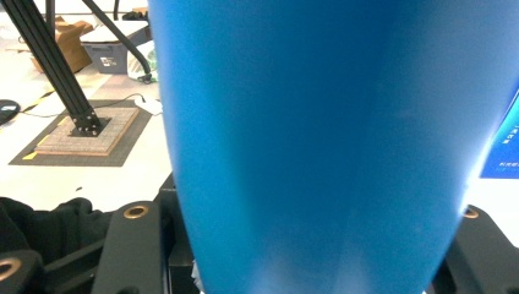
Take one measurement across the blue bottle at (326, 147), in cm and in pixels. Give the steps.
Real size ~ 6.3 cm
Edges: (168, 147), (486, 147)
Apparent size = 486 - 168 = 318 px
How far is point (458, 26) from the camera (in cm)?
3.6
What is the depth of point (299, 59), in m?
0.038
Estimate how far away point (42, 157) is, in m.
1.390
